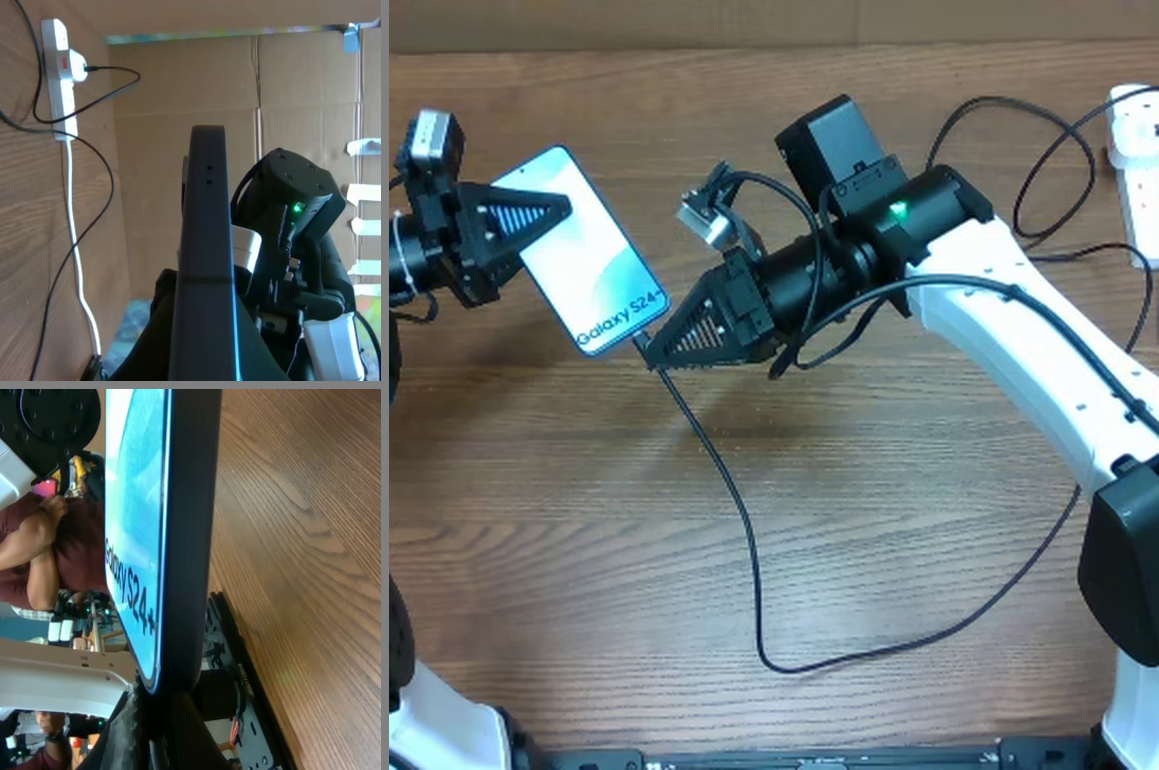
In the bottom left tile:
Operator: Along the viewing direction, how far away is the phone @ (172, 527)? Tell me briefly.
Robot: Roughly 5.5 cm from the viewpoint.
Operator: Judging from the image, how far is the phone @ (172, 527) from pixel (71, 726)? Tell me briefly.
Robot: Around 165.6 cm, point to point.
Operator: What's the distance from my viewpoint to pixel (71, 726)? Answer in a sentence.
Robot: It's 148.2 cm away.
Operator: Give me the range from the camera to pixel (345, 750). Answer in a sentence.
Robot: That's 32.9 cm.
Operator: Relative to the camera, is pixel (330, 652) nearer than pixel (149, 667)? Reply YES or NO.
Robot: NO
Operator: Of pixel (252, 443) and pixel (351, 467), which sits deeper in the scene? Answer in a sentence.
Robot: It would be pixel (252, 443).
